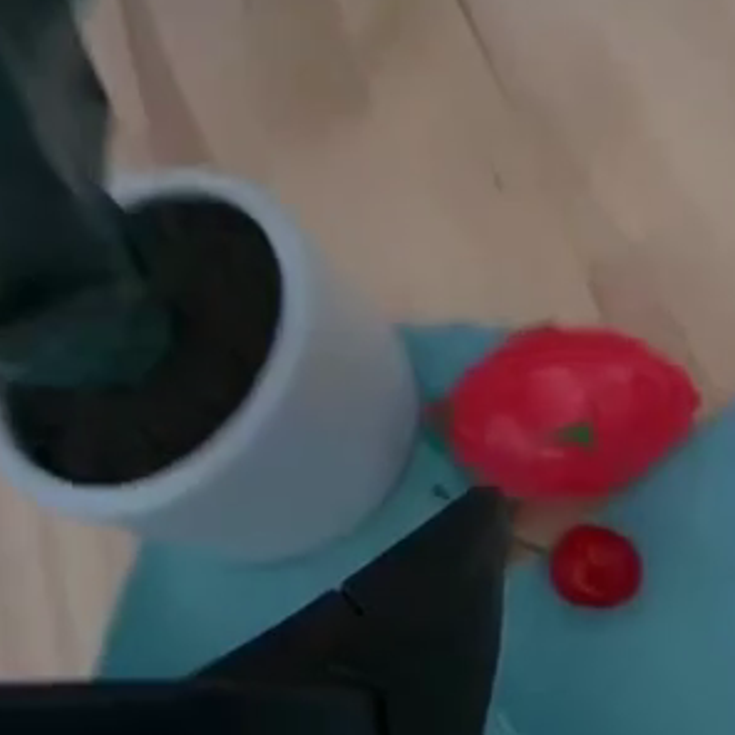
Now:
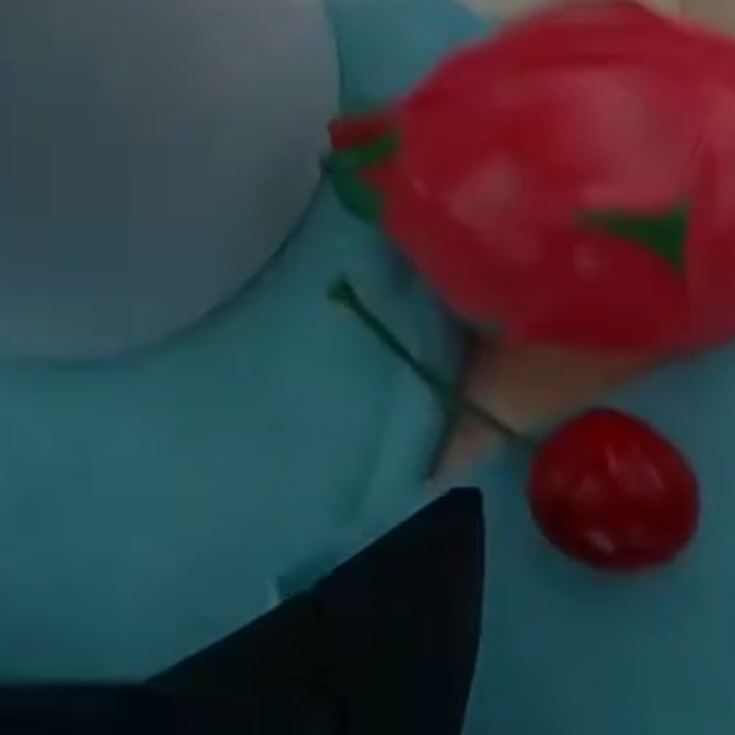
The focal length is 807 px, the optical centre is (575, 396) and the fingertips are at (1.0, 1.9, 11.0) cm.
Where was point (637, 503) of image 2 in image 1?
[606, 570]
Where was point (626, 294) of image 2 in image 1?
[578, 465]
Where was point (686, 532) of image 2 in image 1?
[637, 581]
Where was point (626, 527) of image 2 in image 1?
[604, 585]
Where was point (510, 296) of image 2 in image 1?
[522, 478]
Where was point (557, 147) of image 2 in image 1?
[531, 405]
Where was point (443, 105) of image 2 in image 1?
[475, 396]
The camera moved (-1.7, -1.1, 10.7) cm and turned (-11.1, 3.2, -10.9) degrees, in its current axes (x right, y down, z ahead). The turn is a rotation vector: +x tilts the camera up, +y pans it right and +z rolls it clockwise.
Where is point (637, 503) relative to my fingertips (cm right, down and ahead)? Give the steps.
Match in image 1: (606, 570)
Lens distortion: small
With the camera's turn undone = (606, 570) rotated by (11.1, -3.2, 10.9) degrees = (543, 410)
Disparity in x = 543 - 637 = -94 px
Pixels from centre = 543 - 575 = -32 px
Depth = (focal length * move right - pixels from centre * move ahead) / disparity = (807 * (-1.7) - (-32) * 10.7) / (-94) = (-1371.9 - (-342.4)) / (-94) = -1029.5 / (-94) = 11.0 cm
Right of the camera = (x - centre x) * depth / focal length = (637 - 575) * 11.0 / 807 = 0.8 cm
Down from the camera = (y - centre y) * depth / focal length = (503 - 396) * 11.0 / 807 = 1.5 cm
Offset = (right, down, depth) - fingertips = (0.8, 1.5, 11.0) - (1.0, 1.9, 11.0) = (-0.2, -0.4, 0.0) cm
Between the fingers? yes
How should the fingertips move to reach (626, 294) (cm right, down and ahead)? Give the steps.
Match in image 1: (578, 465)
Lens distortion: small
With the camera's turn undone = (578, 465) rotated by (11.1, -3.2, 10.9) degrees = (535, 304)
Disparity in x = 535 - 626 = -91 px
Pixels from centre = 535 - 575 = -40 px
Depth = (focal length * move right - pixels from centre * move ahead) / disparity = (807 * (-1.7) - (-40) * 10.7) / (-91) = (-1371.9 - (-428)) / (-91) = -943.9 / (-91) = 10.4 cm
Right of the camera = (x - centre x) * depth / focal length = (626 - 575) * 10.4 / 807 = 0.7 cm
Down from the camera = (y - centre y) * depth / focal length = (294 - 396) * 10.4 / 807 = -1.3 cm
Offset = (right, down, depth) - fingertips = (0.7, -1.3, 10.4) - (1.0, 1.9, 11.0) = (-0.3, -3.2, -0.6) cm
Between the fingers? no
